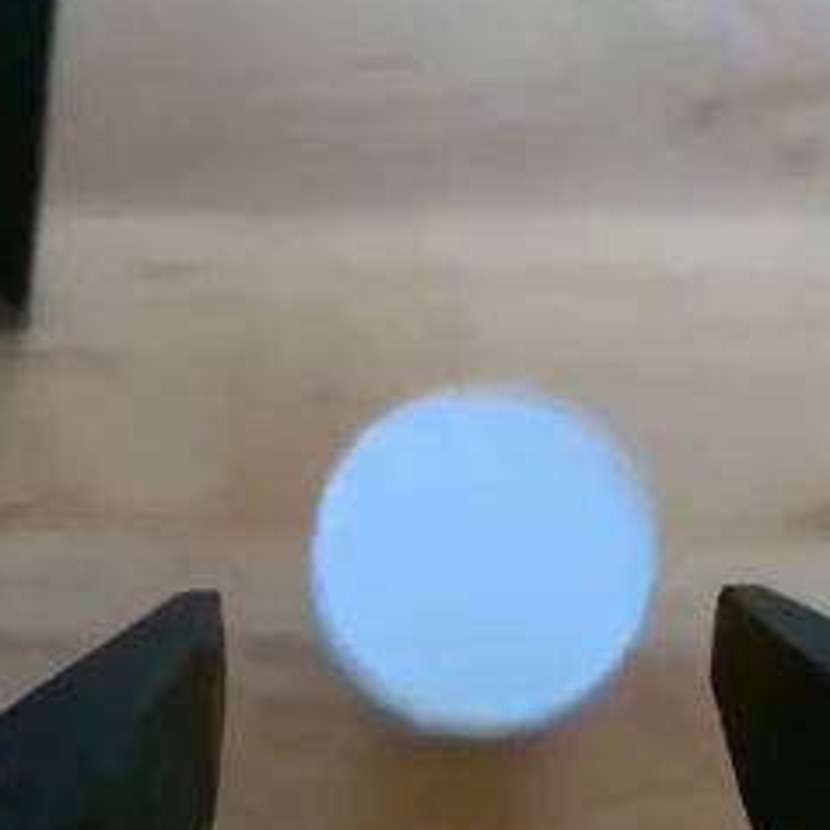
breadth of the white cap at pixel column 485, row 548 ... 2.6 centimetres
